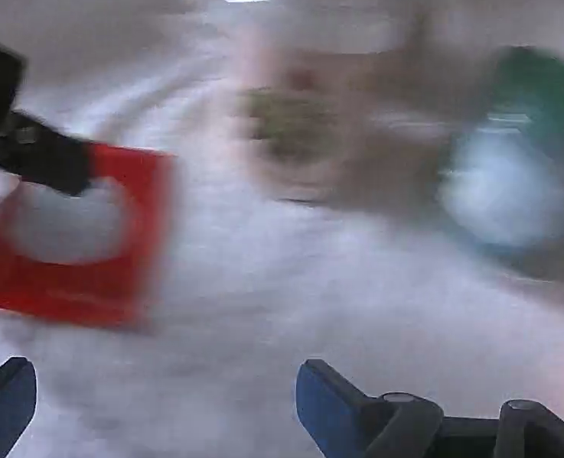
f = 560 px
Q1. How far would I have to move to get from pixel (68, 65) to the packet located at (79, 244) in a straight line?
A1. 5.3 inches.

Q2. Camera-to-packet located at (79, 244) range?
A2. 7.5 inches.

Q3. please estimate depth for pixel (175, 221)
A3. 8.2 inches.

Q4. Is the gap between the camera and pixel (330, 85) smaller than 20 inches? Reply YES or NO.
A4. YES.

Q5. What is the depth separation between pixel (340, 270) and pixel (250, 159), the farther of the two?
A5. 1.4 inches.

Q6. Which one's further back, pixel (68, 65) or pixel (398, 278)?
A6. Pixel (68, 65).

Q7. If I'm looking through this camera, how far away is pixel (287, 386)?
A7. 6.5 inches.

